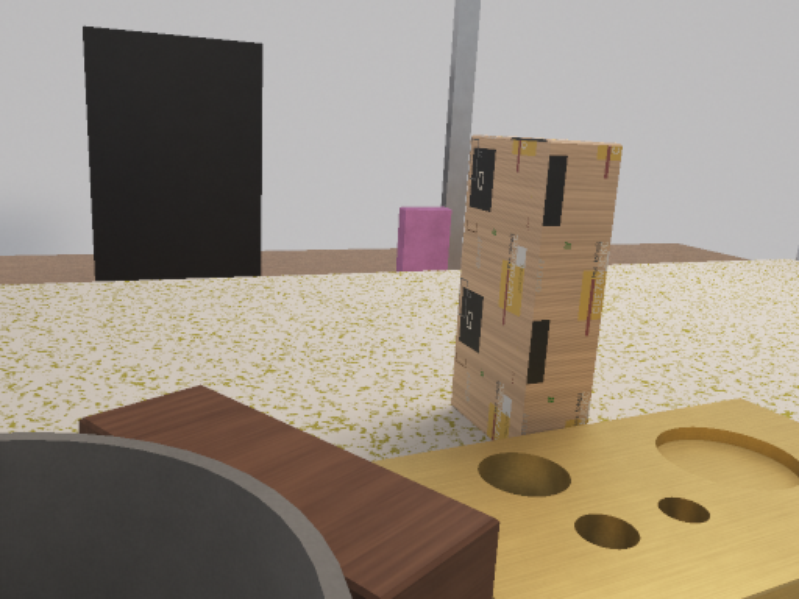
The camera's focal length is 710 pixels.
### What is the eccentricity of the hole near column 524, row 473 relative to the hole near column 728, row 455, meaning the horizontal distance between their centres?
roughly 6.9 centimetres

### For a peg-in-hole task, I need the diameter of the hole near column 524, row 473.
roughly 2.6 centimetres

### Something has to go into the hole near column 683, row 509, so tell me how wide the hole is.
roughly 1.3 centimetres

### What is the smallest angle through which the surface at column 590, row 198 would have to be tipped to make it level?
roughly 90 degrees

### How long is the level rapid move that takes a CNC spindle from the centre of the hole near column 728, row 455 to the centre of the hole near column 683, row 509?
roughly 4.4 centimetres

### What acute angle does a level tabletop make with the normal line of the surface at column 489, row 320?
roughly 0 degrees

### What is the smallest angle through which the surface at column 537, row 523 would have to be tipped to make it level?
roughly 0 degrees

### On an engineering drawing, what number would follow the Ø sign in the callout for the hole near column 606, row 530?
roughly 1.6 centimetres

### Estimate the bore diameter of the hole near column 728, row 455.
roughly 4.3 centimetres

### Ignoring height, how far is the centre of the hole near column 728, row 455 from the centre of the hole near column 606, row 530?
roughly 6.9 centimetres

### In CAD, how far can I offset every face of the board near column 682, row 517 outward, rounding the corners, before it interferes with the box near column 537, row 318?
roughly 0.4 centimetres

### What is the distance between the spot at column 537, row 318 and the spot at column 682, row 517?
roughly 7.0 centimetres

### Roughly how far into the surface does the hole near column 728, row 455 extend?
roughly 0.5 centimetres

